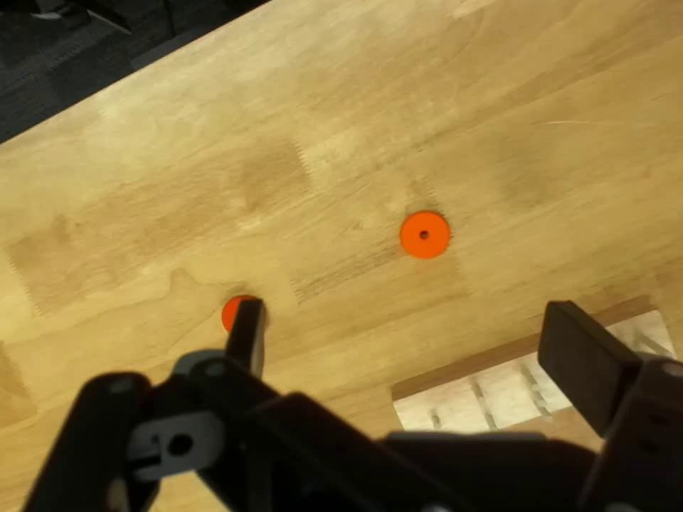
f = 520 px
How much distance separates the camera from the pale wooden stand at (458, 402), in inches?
Its depth is about 17.4 inches.

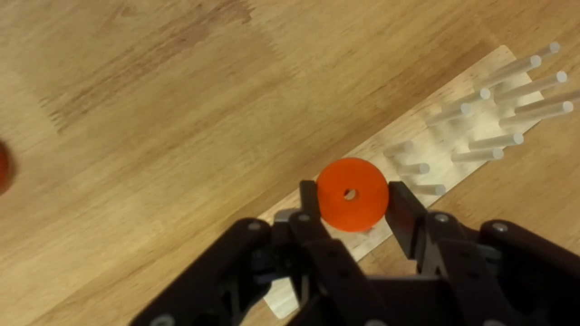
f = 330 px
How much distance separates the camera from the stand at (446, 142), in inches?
Its depth is about 7.8 inches.

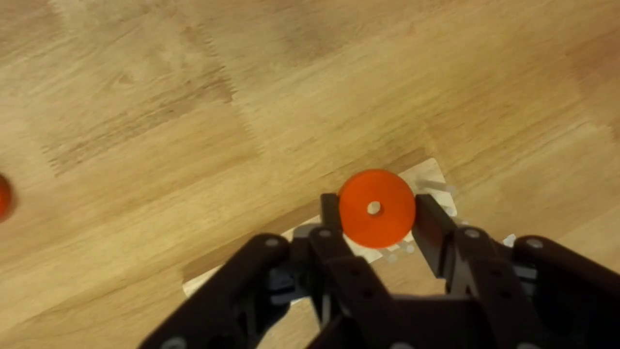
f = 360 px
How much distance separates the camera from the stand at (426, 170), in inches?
Its depth is about 11.1 inches.

